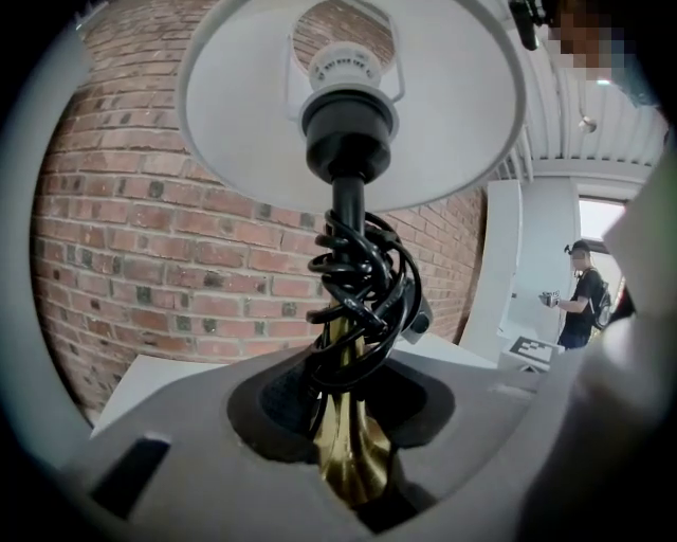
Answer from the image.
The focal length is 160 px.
How far from the camera would you say the spot at pixel (318, 218) is in cm? Answer in a sentence.

The camera is separated from the spot at pixel (318, 218) by 39.7 cm.

I'd like to know the distance between the spot at pixel (456, 253) and the spot at pixel (252, 354). Use cm. Answer in a sentence.

Between the spot at pixel (456, 253) and the spot at pixel (252, 354), the distance is 109.4 cm.

Report the depth value at the spot at pixel (240, 247). Use cm. Answer in a sentence.

The spot at pixel (240, 247) appears at a camera distance of 32.1 cm.

The spot at pixel (456, 253) or the spot at pixel (252, 354): which one is farther away from the camera? Answer in a sentence.

Given the spot at pixel (456, 253) and the spot at pixel (252, 354), the farther one from the lens is the spot at pixel (456, 253).

